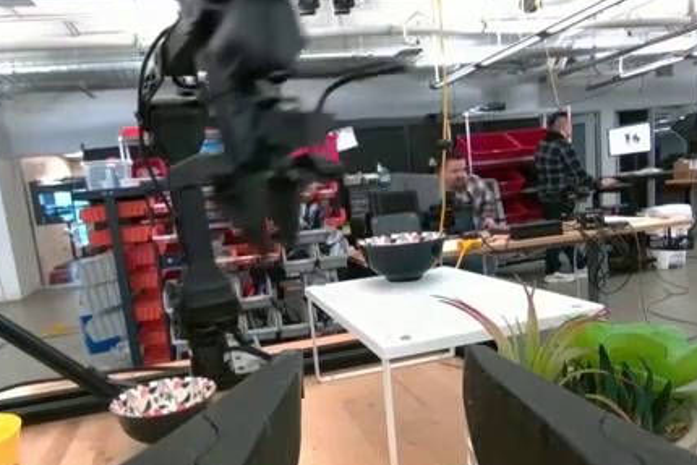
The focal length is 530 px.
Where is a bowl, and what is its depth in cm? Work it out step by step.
Pixel: (399, 260)
Opposite edges: (368, 264), (437, 258)
Apparent size = sqrt((437 - 368)^2 + (264 - 258)^2) = 69 px
Real size: about 9.0 cm
Depth = focal length * real size / apparent size = 530 * 9.0 / 69 = 69.1 cm
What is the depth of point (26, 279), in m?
4.78
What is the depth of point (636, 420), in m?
0.25
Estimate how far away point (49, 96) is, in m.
4.73
